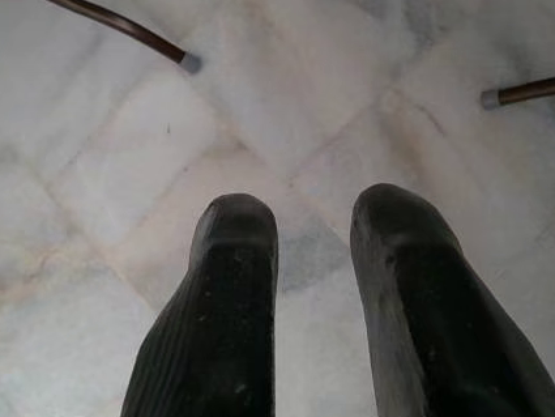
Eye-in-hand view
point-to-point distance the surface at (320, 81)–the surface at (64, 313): 19 inches.
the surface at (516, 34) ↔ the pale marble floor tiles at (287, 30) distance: 14 inches.
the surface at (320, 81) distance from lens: 30 inches.
